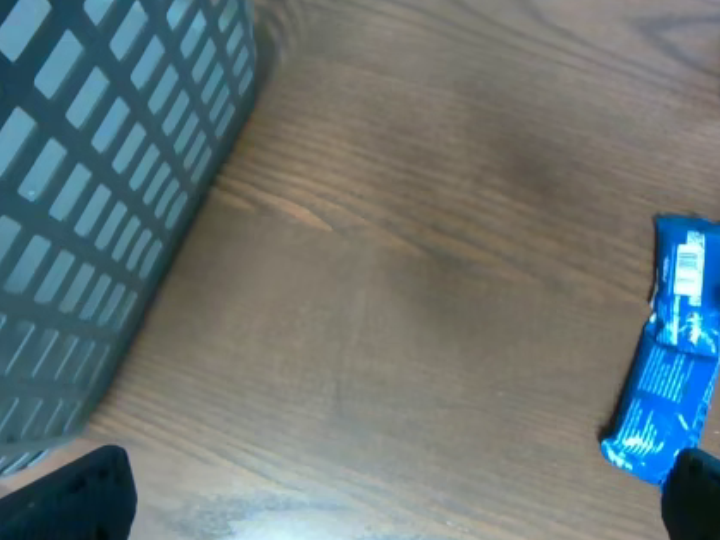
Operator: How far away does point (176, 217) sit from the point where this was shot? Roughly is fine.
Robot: ~38 centimeters.
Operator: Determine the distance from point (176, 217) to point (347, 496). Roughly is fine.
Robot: ~22 centimeters.
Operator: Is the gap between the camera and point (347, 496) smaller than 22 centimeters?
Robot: No.
